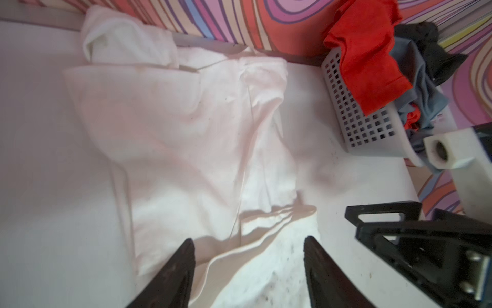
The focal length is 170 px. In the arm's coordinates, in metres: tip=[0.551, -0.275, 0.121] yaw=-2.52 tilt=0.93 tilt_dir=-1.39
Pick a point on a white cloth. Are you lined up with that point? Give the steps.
White cloth: pixel (187, 125)
Where the gripper would land if lowered vertically: (196, 235)
Gap right in the picture ~ -0.022 m
Gap up in the picture ~ 0.109 m
Picture right, in the arm's axes = (cos(yaw), sin(yaw)) = (cos(-2.52), sin(-2.52)) = (-0.813, -0.582)
Picture up, in the arm's axes = (-sin(yaw), cos(yaw)) = (0.582, -0.813)
Move = gap right * picture right + gap up * picture up = -0.022 * (-0.813, -0.582) + 0.109 * (0.582, -0.813) = (0.081, -0.076) m
Goal = tip + move = (0.551, -0.275) + (0.081, -0.076) = (0.632, -0.351) m
Distance to move = sqrt(0.081**2 + (-0.076)**2) = 0.111 m
Lined up (within 0.02 m)? 0.111 >= 0.02, so no
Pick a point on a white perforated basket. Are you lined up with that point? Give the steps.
White perforated basket: pixel (375, 135)
Where the gripper would land if lowered vertically: (196, 235)
Gap right in the picture ~ 0.255 m
Gap up in the picture ~ 0.132 m
Picture right, in the arm's axes = (cos(yaw), sin(yaw)) = (cos(-2.52), sin(-2.52)) = (-0.813, -0.582)
Picture up, in the arm's axes = (-sin(yaw), cos(yaw)) = (0.582, -0.813)
Move = gap right * picture right + gap up * picture up = 0.255 * (-0.813, -0.582) + 0.132 * (0.582, -0.813) = (-0.130, -0.256) m
Goal = tip + move = (0.551, -0.275) + (-0.130, -0.256) = (0.421, -0.531) m
Distance to move = sqrt((-0.130)**2 + (-0.256)**2) = 0.287 m
Lined up (within 0.02 m)? 0.287 >= 0.02, so no
